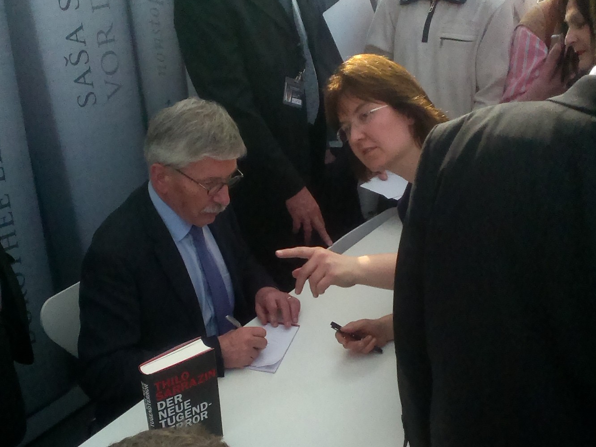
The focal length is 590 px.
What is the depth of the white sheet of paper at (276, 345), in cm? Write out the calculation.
Opposite edges: (280, 324), (265, 372)
Physical size ≈ 13.6 cm
Size in pixels = √((280 − 265)² + (372 − 324)²) = 50 px
Depth = focal length × physical size ÷ size in pixels = 590 × 13.6 ÷ 50 = 160.5 cm
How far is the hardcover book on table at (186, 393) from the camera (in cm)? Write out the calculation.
Opposite edges: (140, 366), (222, 434)
Physical size ≈ 19.9 cm
Size in pixels = √((222 − 140)² + (434 − 366)²) = 107 px
Depth = focal length × physical size ÷ size in pixels = 590 × 19.9 ÷ 107 = 109.7 cm
